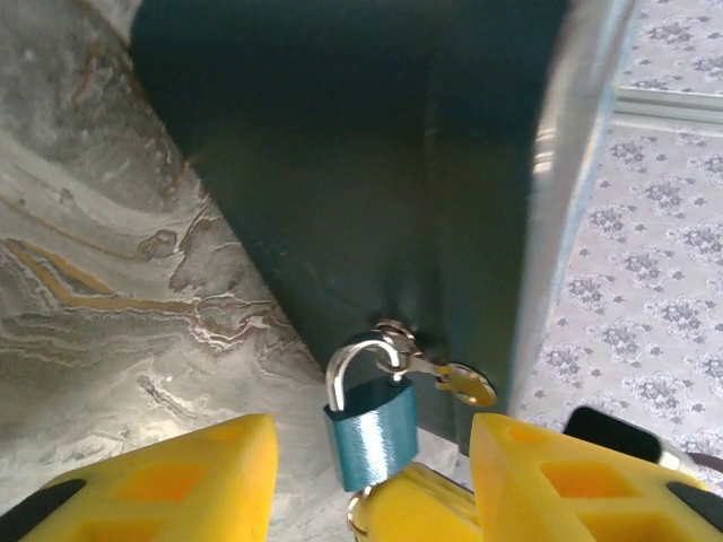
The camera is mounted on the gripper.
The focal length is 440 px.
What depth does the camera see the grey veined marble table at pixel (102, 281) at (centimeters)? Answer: Its depth is about 8.7 cm.
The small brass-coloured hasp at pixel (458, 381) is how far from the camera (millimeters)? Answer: I'd say 114 mm.
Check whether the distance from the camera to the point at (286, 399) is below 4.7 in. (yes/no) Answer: no
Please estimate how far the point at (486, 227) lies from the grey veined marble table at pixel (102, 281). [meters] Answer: Roughly 0.074 m.
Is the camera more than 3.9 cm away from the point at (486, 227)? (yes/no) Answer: yes
